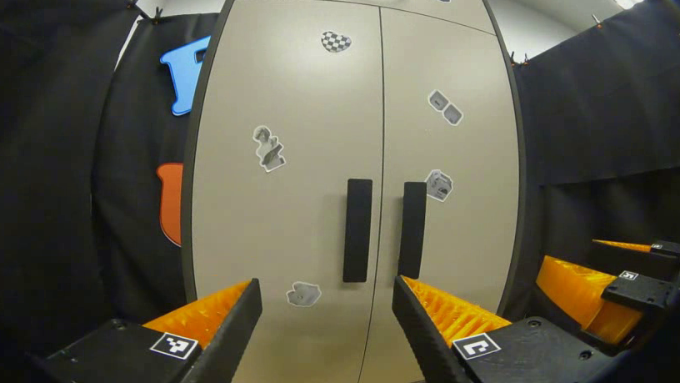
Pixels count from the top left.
Any idea how far the spot at pixel 480,24 is from the spot at pixel 216,78?
[A] 479 millimeters
[B] 941 millimeters
A
Is the spot at pixel 462,197 nearer the camera than the spot at pixel 216,78, or is it the reverse?
[A] the spot at pixel 462,197
[B] the spot at pixel 216,78
B
Estimate the true distance between the spot at pixel 243,194 and the spot at pixel 445,97.
[A] 221 millimeters
[B] 315 millimeters
B
Roughly how much farther back than the spot at pixel 243,194 is the spot at pixel 480,24?
[A] 49 millimeters
[B] 32 millimeters
A
Which object lies further away from the lens, the spot at pixel 527,276 or the spot at pixel 445,97?
[A] the spot at pixel 527,276
[B] the spot at pixel 445,97
A
The spot at pixel 462,197 from the spot at pixel 292,45, distance?
[A] 215 millimeters
[B] 538 millimeters
[C] 136 millimeters
[D] 340 millimeters
D
Find the depth of the spot at pixel 292,45.
[A] 471 millimeters
[B] 313 millimeters
B
